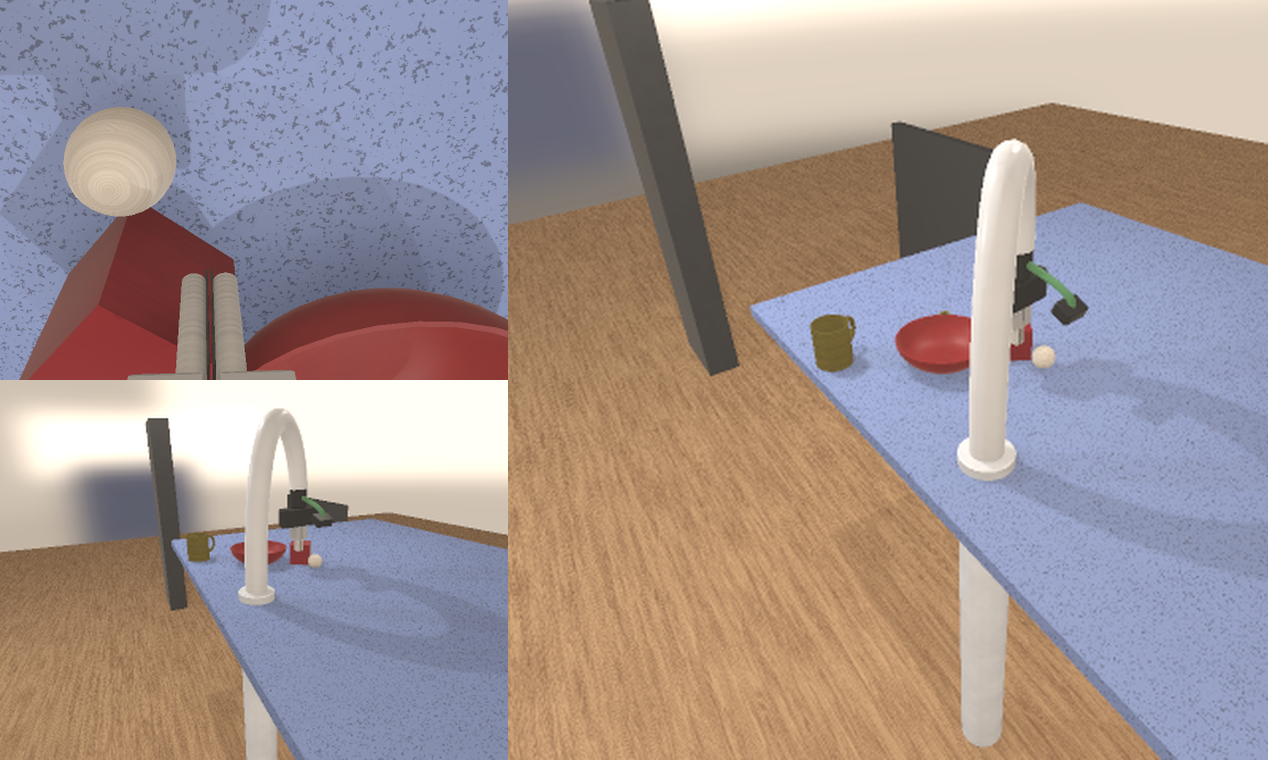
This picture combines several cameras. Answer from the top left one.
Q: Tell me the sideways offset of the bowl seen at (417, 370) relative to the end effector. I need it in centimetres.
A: right 13.0 cm
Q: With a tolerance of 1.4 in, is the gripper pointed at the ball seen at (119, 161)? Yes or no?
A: no
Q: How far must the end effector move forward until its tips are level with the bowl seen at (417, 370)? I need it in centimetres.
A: 4.4 cm
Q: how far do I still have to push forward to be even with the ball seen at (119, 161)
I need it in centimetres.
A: 1.2 cm
